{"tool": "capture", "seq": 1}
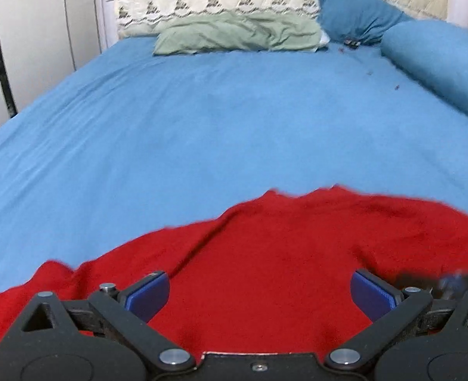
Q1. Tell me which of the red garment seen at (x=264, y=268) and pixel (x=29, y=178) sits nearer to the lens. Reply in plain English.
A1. The red garment seen at (x=264, y=268) is closer to the camera.

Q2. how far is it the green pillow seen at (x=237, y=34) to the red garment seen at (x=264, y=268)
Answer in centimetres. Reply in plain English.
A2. Looks like 92.7 centimetres.

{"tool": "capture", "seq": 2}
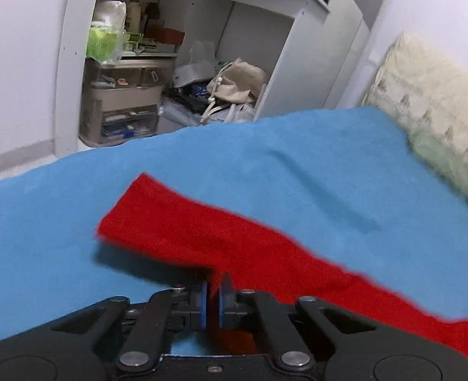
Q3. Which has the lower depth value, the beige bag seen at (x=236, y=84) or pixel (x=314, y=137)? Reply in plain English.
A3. Pixel (x=314, y=137), I think.

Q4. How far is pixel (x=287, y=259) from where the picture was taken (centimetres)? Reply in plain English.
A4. Approximately 17.1 centimetres.

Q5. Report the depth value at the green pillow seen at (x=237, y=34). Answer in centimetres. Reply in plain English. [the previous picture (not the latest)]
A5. It's 92.3 centimetres away.

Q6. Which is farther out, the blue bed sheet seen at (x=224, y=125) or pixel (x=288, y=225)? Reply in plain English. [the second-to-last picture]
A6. Probably the blue bed sheet seen at (x=224, y=125).

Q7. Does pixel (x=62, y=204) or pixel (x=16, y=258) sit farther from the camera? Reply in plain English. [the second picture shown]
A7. My answer is pixel (x=62, y=204).

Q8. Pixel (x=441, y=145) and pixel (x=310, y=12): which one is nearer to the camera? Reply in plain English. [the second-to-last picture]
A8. Pretty sure it's pixel (x=441, y=145).

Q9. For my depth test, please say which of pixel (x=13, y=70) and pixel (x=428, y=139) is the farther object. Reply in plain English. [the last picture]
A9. Pixel (x=428, y=139) is the more distant one.

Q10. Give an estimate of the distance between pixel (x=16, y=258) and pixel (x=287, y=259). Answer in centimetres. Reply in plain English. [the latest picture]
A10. Straight line: 16.9 centimetres.

